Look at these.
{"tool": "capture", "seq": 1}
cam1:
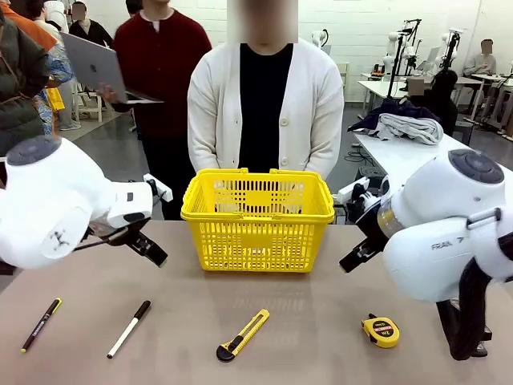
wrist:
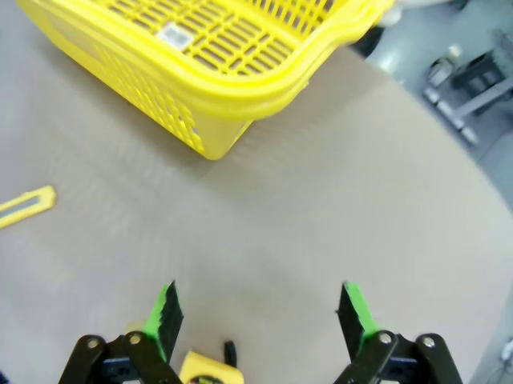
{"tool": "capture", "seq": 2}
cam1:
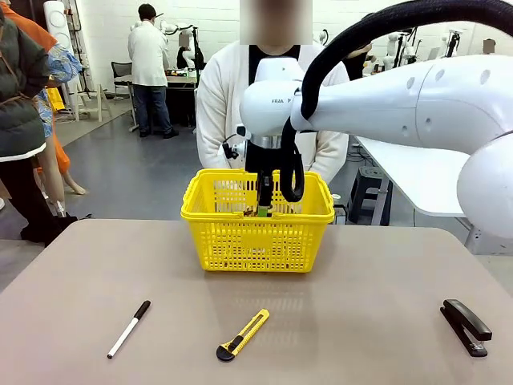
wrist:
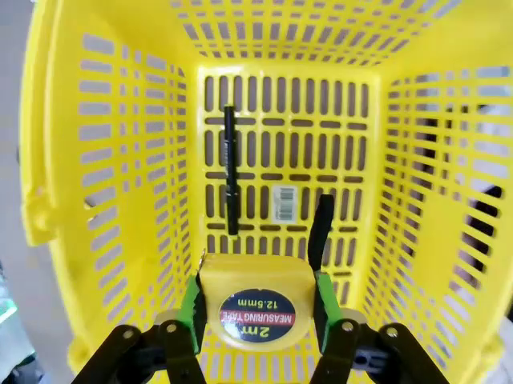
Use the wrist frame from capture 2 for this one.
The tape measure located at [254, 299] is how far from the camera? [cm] 12.8
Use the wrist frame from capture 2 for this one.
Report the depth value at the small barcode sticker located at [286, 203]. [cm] 29.1
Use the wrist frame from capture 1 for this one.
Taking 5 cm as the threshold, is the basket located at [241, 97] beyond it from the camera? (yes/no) yes
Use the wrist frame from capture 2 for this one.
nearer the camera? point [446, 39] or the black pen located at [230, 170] point [446, 39]
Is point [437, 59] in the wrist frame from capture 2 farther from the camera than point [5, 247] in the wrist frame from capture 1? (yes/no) no
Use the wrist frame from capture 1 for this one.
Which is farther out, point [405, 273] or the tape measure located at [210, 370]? point [405, 273]
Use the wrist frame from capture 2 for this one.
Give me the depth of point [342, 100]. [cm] 26.5
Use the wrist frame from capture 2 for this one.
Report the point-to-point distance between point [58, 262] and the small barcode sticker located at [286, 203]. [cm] 21.7
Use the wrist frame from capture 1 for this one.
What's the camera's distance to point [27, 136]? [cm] 25.2
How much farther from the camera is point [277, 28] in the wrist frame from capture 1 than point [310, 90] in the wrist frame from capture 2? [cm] 5.0
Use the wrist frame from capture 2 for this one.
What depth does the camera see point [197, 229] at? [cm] 29.7
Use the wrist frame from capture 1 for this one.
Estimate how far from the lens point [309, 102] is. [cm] 31.0
